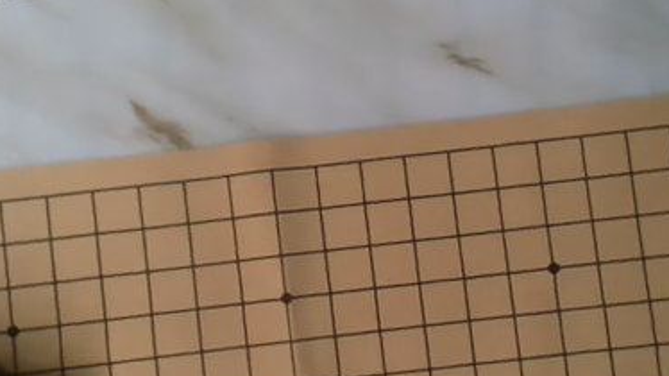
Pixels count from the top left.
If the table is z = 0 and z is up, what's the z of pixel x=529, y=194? 0.0 inches
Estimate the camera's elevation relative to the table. 16.7 inches
